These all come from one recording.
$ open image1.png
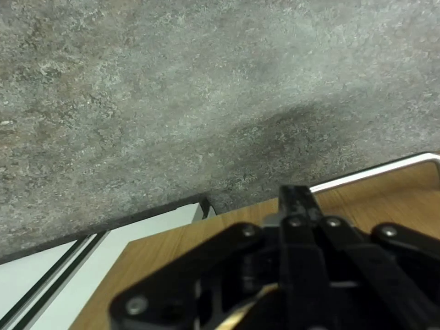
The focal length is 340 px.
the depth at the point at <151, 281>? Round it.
0.09 metres from the camera.

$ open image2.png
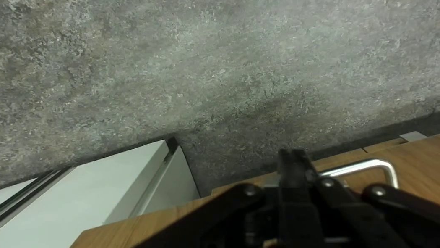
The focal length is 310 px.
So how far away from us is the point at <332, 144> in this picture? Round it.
Depth: 0.99 metres.

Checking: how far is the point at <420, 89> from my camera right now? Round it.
The depth is 0.92 metres.

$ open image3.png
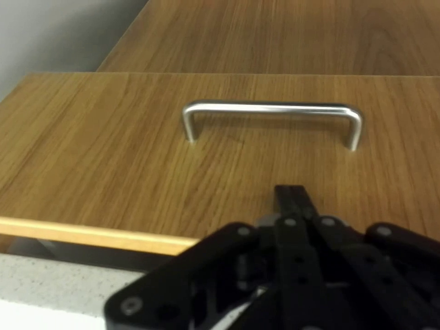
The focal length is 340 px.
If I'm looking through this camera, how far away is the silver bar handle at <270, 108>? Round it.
It's about 0.18 metres away.

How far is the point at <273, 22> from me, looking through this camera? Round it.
Depth: 0.45 metres.

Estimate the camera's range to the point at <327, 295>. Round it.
I'd say 0.08 metres.

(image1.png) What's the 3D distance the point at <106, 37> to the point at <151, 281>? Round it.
It's about 1.07 metres.

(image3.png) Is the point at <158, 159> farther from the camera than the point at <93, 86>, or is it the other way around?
The farther one is the point at <93, 86>.

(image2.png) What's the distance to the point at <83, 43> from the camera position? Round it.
That's 1.01 metres.

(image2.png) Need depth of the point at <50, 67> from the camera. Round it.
Roughly 1.04 metres from the viewpoint.

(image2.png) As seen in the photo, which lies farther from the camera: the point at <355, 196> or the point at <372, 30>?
Probably the point at <372, 30>.

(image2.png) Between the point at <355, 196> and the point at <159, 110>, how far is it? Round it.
They're about 0.95 metres apart.

